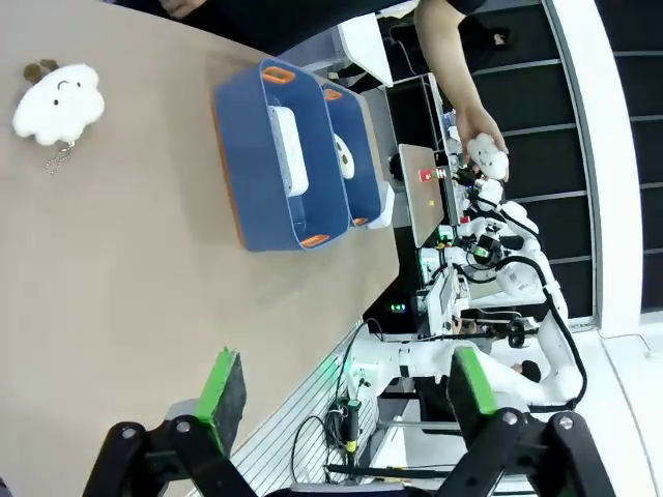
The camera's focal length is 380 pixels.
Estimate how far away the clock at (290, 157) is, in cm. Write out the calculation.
Physical size ≈ 13.1 cm
Edges: (280, 107), (298, 195)
Size in the image = √((298 − 280)² + (195 − 107)²) = 90 px
Distance = focal length × physical size / size in the image = 380 × 13.1 / 90 = 55.3 cm
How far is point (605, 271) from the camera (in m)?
3.427
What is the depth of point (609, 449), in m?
1.940
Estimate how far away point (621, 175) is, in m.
3.119
